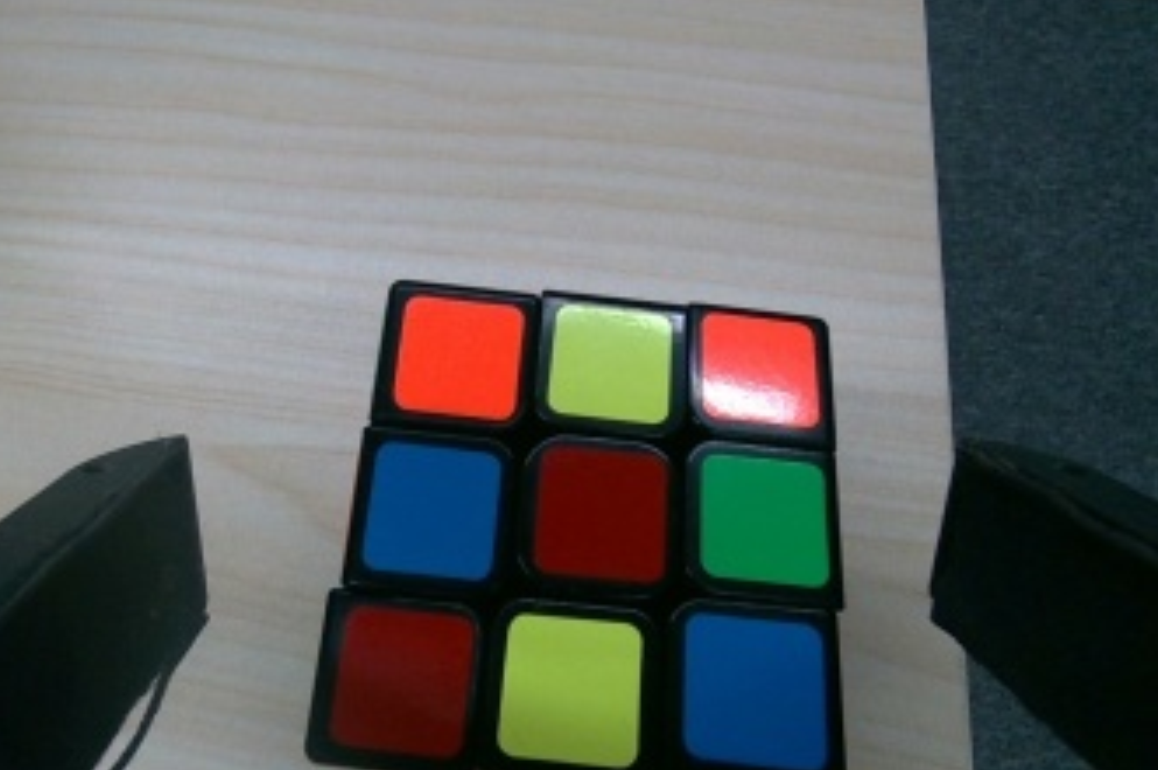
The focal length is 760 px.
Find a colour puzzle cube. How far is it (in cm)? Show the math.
Pixel: (585, 603)
Edges: (349, 523), (838, 562)
Size in the image = √((838 − 349)² + (562 − 523)²) = 491 px
Real size ≈ 5.8 cm
Depth = focal length × real size / size in the image = 760 × 5.8 / 491 = 9.0 cm
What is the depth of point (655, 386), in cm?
9.7
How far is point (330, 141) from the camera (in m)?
0.181
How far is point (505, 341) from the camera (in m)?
0.097
